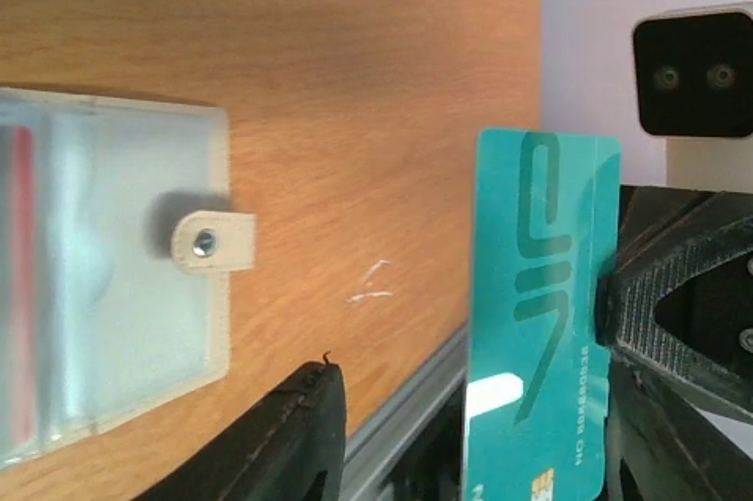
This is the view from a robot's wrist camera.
### Which side of centre would the teal credit card near (547, 186) appear on in a copy of this photo wrongly mirrored left-to-right once, left or right?
left

### If only the right half of the picture were kept, would the card holder near (109, 241) be cropped out?
yes

### A puck slides from the teal credit card near (547, 186) horizontally toward the left border of the image. Will it go over the image's central vertical line?
yes

